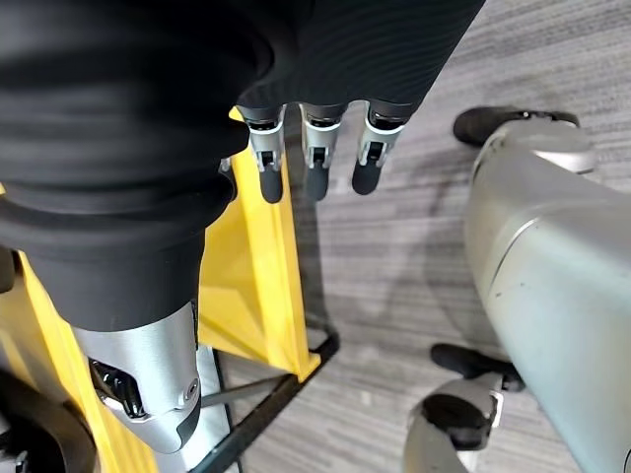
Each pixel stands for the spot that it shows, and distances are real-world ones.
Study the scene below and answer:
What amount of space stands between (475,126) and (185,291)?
582mm

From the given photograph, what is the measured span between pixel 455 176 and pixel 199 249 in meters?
0.574

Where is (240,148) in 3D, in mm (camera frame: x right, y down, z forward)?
(-12, -21, 64)

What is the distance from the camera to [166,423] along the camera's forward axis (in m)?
0.083

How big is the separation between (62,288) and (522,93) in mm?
620

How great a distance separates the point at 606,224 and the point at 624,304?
5.1cm

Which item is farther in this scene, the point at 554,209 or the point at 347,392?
the point at 347,392

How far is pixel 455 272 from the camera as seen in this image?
0.580m

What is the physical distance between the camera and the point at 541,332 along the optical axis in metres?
0.164

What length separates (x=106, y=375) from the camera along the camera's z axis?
0.073 m

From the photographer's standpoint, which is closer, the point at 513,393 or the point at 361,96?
the point at 361,96

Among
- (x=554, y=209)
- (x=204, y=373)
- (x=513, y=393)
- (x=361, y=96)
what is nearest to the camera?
(x=361, y=96)

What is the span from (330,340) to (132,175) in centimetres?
74.4

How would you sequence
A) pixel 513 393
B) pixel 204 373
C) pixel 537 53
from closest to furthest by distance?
pixel 537 53 < pixel 513 393 < pixel 204 373

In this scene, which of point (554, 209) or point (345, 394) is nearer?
point (554, 209)

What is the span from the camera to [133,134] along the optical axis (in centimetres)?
4.4

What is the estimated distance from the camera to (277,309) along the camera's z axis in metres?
0.602

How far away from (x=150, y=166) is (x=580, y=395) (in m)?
0.195

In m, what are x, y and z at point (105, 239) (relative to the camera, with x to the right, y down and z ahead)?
(-0.032, -0.002, 0.052)

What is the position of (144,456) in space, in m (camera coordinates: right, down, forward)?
(-0.178, 0.235, 0.358)

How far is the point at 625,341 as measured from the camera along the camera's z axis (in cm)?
12.8

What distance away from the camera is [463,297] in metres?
0.582

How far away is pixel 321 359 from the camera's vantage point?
0.696 metres
